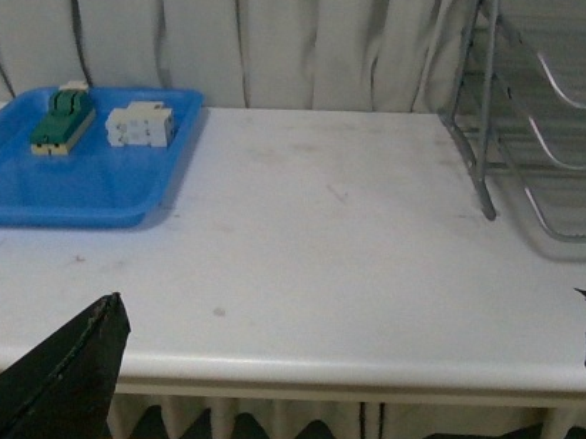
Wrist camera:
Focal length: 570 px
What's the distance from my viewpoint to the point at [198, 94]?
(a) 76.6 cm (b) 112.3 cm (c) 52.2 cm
a
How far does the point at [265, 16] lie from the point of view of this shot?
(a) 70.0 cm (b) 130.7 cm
a
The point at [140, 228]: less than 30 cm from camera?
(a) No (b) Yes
a
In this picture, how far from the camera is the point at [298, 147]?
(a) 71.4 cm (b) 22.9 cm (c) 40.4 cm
a
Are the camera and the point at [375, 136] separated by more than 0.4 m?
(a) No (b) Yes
b
